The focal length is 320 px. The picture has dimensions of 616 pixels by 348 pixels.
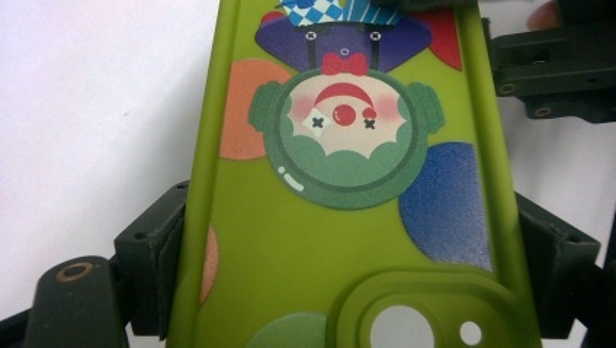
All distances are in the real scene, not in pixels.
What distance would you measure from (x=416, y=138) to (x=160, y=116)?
0.468 feet

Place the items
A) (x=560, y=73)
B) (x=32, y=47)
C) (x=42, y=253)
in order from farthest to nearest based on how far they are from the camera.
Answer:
(x=32, y=47) > (x=42, y=253) > (x=560, y=73)

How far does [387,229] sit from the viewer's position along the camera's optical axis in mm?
65

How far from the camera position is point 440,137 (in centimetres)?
7.1

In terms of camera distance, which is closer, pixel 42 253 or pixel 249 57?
pixel 249 57

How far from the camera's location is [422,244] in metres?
0.065

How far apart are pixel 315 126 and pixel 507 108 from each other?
163 millimetres

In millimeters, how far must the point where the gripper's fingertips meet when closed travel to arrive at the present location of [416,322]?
82

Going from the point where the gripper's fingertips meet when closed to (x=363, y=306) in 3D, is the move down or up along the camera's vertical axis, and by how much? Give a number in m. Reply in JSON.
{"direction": "down", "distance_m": 0.018}

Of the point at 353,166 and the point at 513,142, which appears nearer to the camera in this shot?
the point at 353,166

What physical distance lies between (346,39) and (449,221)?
5.0cm

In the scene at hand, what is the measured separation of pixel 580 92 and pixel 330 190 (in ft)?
0.350

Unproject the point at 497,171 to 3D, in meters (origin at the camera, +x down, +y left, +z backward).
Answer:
(-0.001, -0.041, -0.069)

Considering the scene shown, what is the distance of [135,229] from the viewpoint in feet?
0.207

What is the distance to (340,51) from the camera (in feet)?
0.257

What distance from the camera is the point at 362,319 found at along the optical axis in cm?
5.9

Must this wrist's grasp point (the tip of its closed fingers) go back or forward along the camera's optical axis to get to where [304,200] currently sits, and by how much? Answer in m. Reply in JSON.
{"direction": "back", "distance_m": 0.046}

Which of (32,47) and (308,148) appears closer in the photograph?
(308,148)

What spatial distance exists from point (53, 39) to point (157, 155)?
0.095 m

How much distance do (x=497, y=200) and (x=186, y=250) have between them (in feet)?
0.216

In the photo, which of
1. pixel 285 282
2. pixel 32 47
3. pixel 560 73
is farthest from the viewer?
pixel 32 47

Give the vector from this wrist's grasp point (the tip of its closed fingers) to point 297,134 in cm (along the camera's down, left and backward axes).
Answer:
(-1.7, 1.2, 4.2)

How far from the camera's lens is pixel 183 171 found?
0.160 m

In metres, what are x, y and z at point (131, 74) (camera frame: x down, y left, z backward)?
(-0.055, 0.097, -0.173)

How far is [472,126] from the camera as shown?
7.2cm

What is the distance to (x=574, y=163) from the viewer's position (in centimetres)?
17.8

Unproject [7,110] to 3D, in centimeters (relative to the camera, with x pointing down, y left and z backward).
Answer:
(-3.3, 15.6, -16.3)
